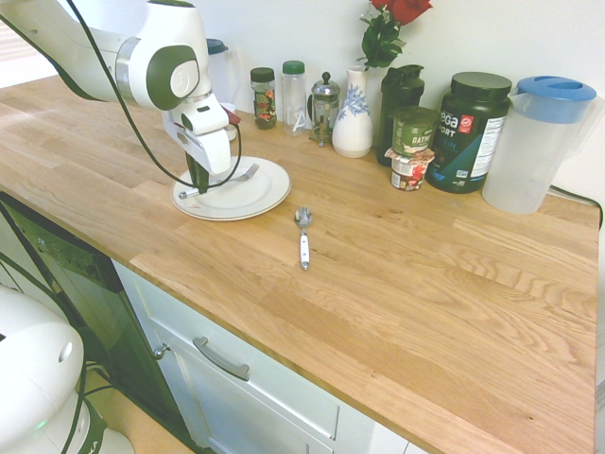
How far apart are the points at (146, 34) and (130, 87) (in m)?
0.076
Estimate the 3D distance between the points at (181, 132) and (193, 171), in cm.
8.4
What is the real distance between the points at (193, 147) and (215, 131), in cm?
6.9
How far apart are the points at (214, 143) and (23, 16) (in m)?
0.279
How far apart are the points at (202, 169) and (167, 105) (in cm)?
21.0
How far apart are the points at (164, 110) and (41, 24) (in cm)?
16.1
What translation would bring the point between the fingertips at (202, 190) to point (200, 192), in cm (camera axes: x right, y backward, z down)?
-0.1, 1.2, 0.5
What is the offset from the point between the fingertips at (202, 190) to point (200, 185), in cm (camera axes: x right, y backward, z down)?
0.3, 2.6, -0.7
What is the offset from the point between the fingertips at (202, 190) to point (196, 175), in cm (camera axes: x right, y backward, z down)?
-0.2, 4.2, -2.6
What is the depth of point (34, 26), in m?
0.426
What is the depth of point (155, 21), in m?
0.509
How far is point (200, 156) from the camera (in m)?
0.657
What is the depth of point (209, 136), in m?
0.613
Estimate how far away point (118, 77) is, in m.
0.493
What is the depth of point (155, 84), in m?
0.491
